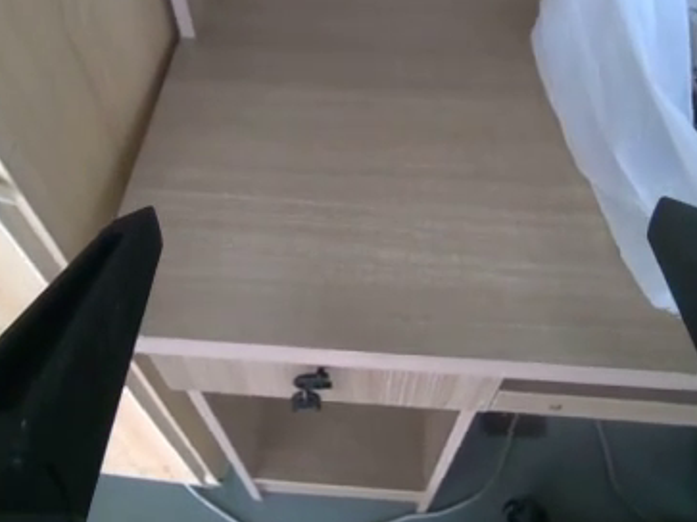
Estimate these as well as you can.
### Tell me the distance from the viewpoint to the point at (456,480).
About 102.4 centimeters

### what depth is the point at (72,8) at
About 42.2 centimeters

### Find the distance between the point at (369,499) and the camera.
About 100.8 centimeters

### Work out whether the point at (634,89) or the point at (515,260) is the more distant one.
The point at (515,260)

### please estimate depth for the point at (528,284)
About 45.4 centimeters

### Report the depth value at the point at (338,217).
About 48.4 centimeters

